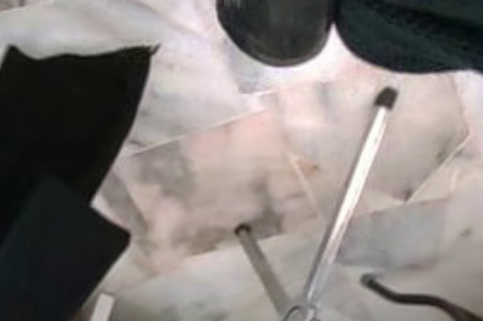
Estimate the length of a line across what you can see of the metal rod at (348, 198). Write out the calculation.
Real size ≈ 33.9 cm
Edges: (307, 304), (391, 89)
Size in pixels = √((391 - 307)² + (304 - 89)²) = 231 px
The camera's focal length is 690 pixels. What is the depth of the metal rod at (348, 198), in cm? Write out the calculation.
Depth = focal length × real size / size in pixels = 690 × 33.9 / 231 = 101.3 cm
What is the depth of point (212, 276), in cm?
142.5
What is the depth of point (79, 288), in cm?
62.6
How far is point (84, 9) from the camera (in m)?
1.00
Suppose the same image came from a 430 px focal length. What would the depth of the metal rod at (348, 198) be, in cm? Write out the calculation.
Depth = focal length × real size / size in pixels = 430 × 33.9 / 231 = 63.1 cm
